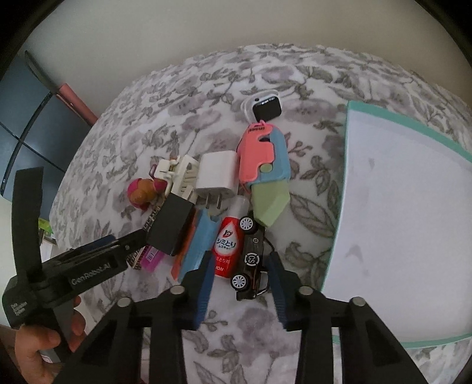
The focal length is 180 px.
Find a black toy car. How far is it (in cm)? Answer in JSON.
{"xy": [244, 280], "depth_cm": 12.0}
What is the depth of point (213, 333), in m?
0.138
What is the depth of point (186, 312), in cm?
6.7
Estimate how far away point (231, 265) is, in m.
0.143
